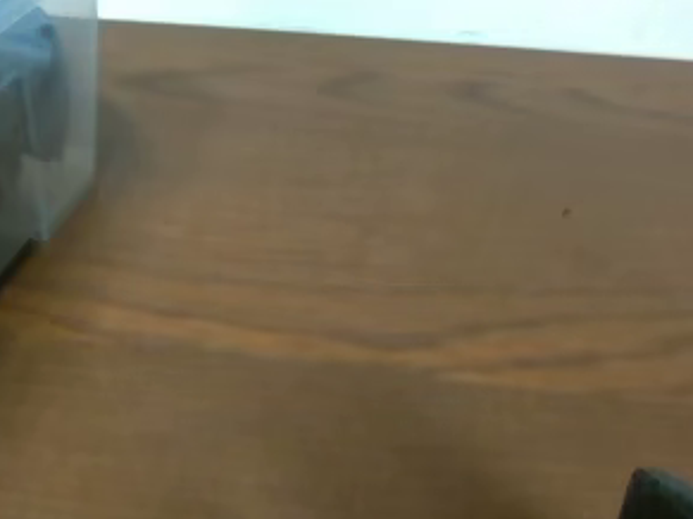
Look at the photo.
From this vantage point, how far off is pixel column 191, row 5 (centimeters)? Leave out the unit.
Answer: 59.1
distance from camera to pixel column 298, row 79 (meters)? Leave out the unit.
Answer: 0.535
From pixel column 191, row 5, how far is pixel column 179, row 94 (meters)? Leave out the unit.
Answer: 0.124
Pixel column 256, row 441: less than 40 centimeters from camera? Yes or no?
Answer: Yes
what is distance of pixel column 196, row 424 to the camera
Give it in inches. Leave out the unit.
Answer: 11.7
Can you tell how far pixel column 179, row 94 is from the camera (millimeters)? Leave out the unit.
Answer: 505
